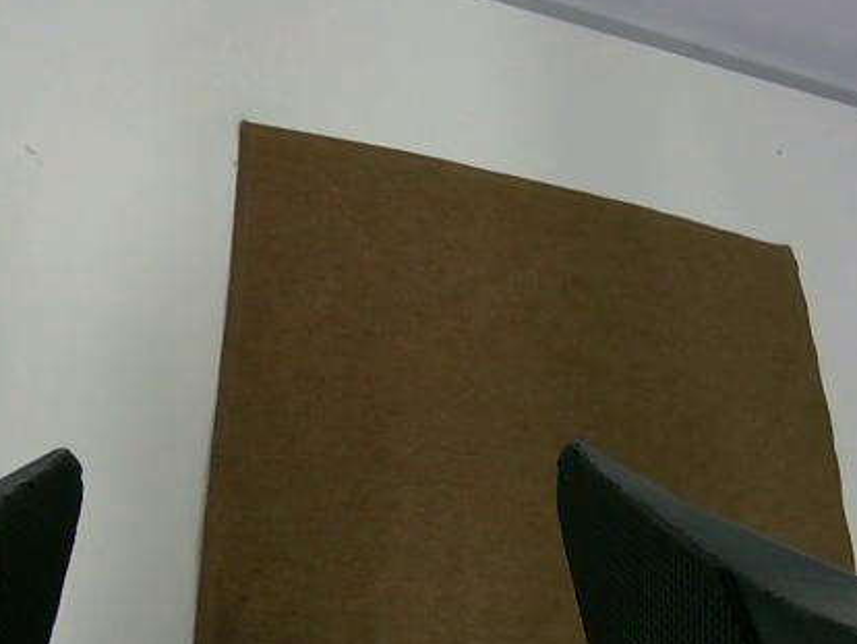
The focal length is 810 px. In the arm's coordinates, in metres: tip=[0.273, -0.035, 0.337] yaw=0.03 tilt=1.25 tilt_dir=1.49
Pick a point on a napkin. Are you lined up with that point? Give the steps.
Napkin: at (516, 464)
Where the gripper would land if lowered straight down: (139, 578)
Gap right in the picture ≈ 0.237 m
Gap up in the picture ≈ 0.076 m
Picture right, in the arm's axes = (cos(yaw), sin(yaw)) = (cos(0.03), sin(0.03)) = (1.000, 0.030)
Picture up, in the arm's axes = (-sin(yaw), cos(yaw)) = (-0.030, 1.000)
Move = gap right × picture right + gap up × picture up = 0.237 × (1.000, 0.030) + 0.076 × (-0.030, 1.000) = (0.235, 0.083) m
Goal = tip + move = (0.273, -0.035) + (0.235, 0.083) = (0.508, 0.048) m
Distance to move = √(0.235² + 0.083²) = 0.249 m
Lined up (within 0.02 m)? 0.249 ≥ 0.02, so no
